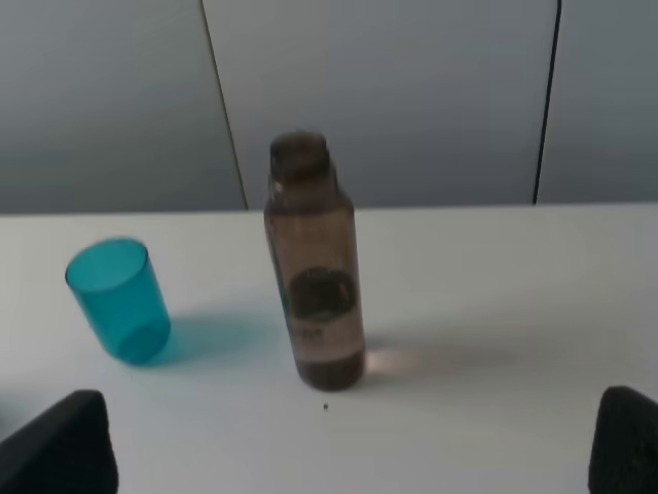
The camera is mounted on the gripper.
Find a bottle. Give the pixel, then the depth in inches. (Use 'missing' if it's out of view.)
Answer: (314, 267), 17.3 inches
